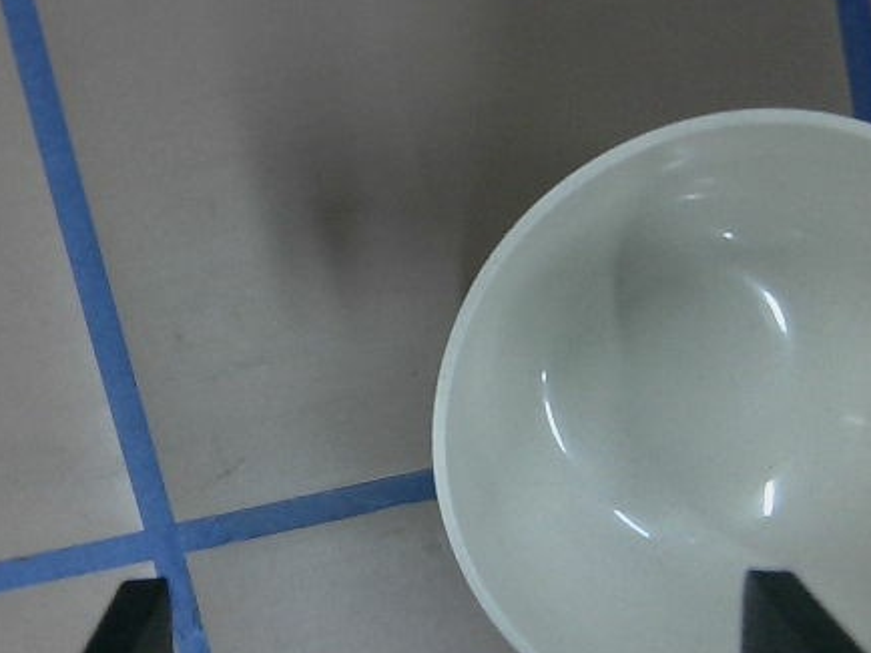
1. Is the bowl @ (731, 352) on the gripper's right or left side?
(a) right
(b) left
(a)
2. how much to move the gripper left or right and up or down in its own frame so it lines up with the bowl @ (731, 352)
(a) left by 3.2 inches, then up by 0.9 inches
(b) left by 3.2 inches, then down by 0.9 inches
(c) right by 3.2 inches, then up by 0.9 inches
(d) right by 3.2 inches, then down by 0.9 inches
(c)
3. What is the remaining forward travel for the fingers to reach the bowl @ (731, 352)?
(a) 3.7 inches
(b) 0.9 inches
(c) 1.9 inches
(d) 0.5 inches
(a)
